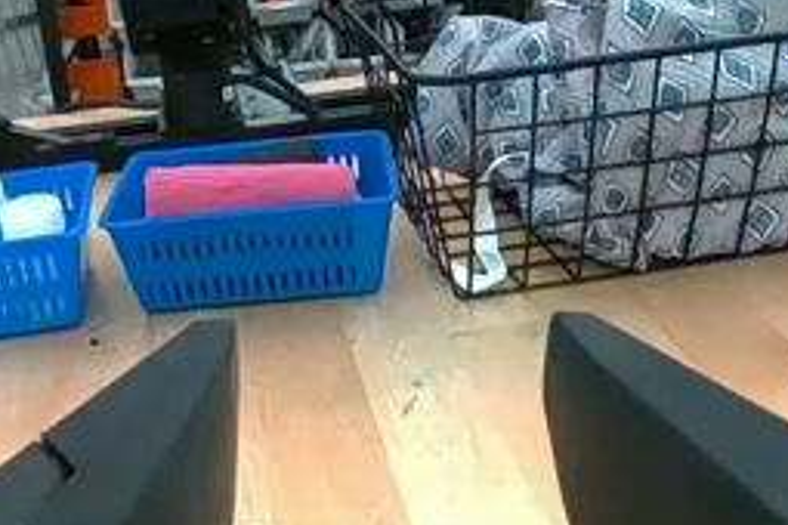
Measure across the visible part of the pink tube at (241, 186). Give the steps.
Actual size ≈ 10.4 cm
Edge pixels: (145, 193), (355, 179)
Apparent size = √((355 - 145)² + (193 - 179)²) = 210 px
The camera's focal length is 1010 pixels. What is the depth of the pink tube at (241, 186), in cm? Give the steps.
Distance = focal length · actual size / apparent size = 1010 · 10.4 / 210 = 50.0 cm
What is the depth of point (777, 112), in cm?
46.9
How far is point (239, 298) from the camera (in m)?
0.517
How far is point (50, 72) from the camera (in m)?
2.571
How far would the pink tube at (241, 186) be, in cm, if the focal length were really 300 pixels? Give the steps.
Distance = focal length · actual size / apparent size = 300 · 10.4 / 210 = 14.9 cm
